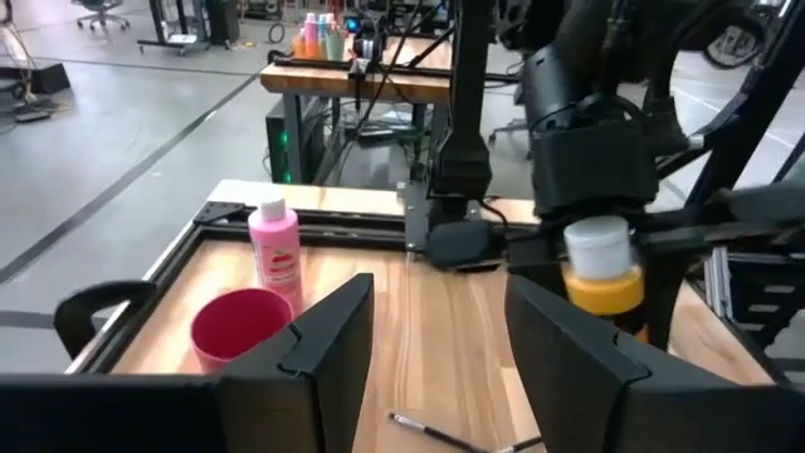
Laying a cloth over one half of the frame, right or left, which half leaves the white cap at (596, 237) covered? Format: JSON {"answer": "right"}
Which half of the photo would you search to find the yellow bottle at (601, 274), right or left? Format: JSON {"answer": "right"}
